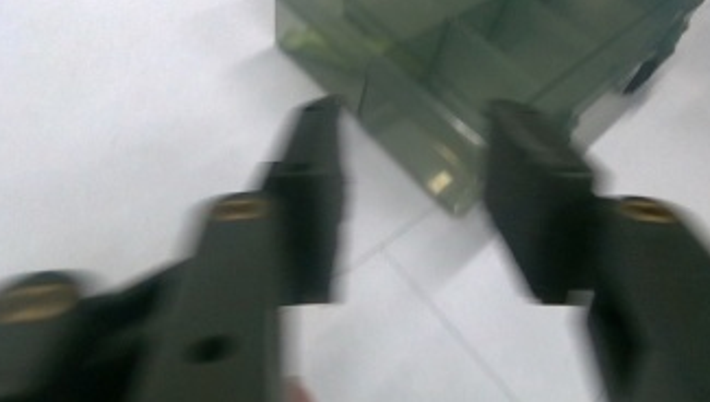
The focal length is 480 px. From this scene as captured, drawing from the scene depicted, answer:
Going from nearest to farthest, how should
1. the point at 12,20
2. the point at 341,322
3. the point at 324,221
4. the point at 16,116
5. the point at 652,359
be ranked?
the point at 652,359, the point at 324,221, the point at 341,322, the point at 16,116, the point at 12,20

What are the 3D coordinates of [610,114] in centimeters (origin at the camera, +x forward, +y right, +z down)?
(24.9, 14.0, -4.7)

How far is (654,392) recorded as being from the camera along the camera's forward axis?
0.055 m

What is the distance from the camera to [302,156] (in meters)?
0.092

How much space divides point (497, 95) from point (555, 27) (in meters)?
0.049

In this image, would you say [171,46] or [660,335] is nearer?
[660,335]

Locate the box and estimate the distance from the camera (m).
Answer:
(488, 16), 0.225 m

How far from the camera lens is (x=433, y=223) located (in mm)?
194

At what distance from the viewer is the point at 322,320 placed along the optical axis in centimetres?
16.7

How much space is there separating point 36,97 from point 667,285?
22.2 cm

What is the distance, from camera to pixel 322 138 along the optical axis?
3.90 inches

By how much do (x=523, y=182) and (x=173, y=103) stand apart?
16.2 centimetres

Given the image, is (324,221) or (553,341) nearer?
(324,221)

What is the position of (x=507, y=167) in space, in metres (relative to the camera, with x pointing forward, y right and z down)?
(0.097, 0.032, -0.007)

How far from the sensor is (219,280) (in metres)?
0.068

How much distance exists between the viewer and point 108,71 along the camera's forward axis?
0.207m

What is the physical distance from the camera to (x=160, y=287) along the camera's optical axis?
76 millimetres
